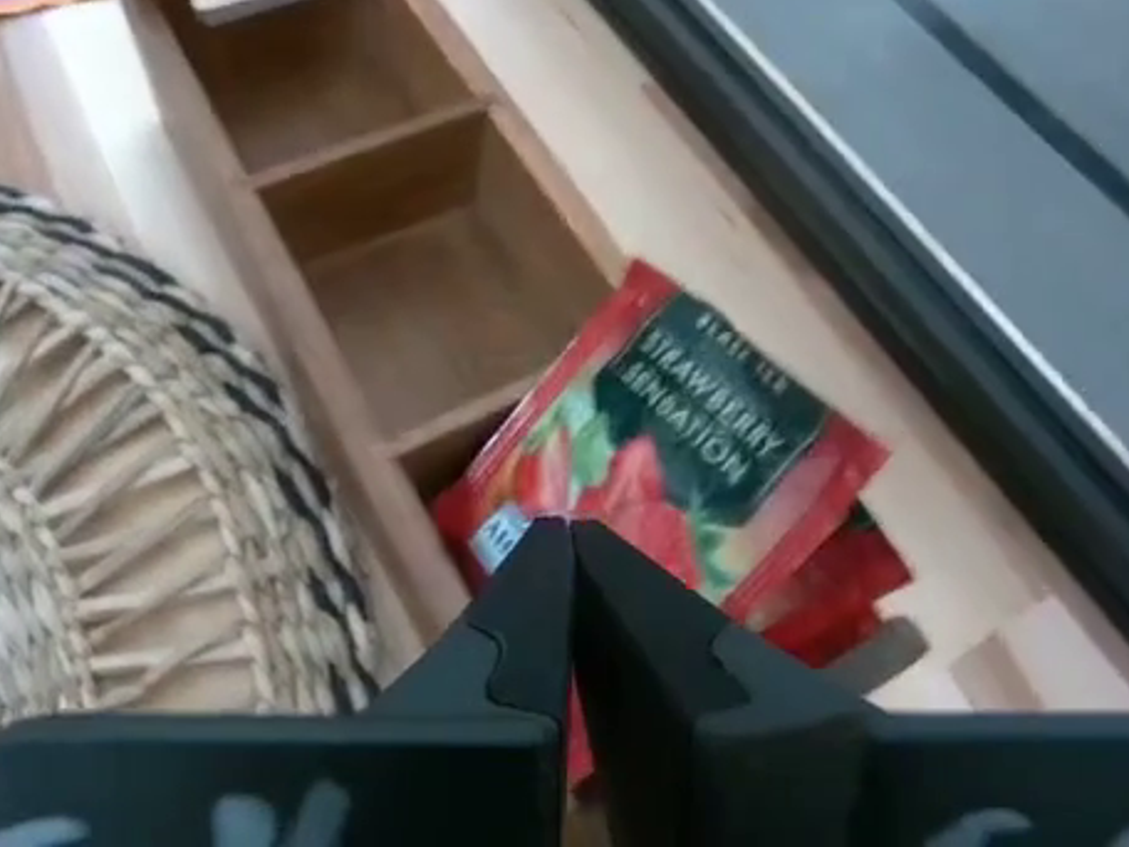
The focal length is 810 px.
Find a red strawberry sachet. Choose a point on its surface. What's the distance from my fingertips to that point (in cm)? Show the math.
Where the fingertips would meet: pixel (569, 544), depth: about 10.9 cm
Red strawberry sachet: pixel (667, 439), depth: about 14.8 cm
Forward = object depth - fingertip depth = 14.8 - 10.9 = 3.9 cm
Right of the fingertips: about 2.2 cm
Down from the fingertips: about -1.2 cm
Straight-line distance = sqrt(forward^2 + right^2 + down^2) = sqrt(3.9^2 + 2.2^2 + (-1.2)^2) = 4.6 cm
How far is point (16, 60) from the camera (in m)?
0.264
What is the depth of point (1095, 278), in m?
1.362
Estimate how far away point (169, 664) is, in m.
0.181
